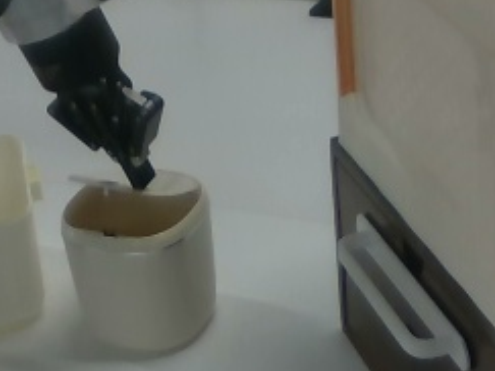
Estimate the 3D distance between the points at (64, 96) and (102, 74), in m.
0.070
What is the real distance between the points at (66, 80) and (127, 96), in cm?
5.3
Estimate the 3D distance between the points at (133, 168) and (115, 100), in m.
0.082
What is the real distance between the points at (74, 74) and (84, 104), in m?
0.059
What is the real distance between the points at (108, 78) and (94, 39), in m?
0.035
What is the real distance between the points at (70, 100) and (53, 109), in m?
0.044
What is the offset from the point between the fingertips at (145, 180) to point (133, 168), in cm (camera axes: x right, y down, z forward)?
-1.1, -0.9, -2.3
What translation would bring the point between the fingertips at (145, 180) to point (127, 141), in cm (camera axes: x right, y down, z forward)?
-1.6, -3.1, -3.9
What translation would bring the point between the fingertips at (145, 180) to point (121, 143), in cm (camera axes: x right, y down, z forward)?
-2.1, -2.9, -4.5
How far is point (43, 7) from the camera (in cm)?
95.7
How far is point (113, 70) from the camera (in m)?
1.014
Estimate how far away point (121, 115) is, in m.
1.040
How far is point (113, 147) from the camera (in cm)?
108.1
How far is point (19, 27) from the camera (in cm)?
97.1
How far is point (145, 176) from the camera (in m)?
1.091
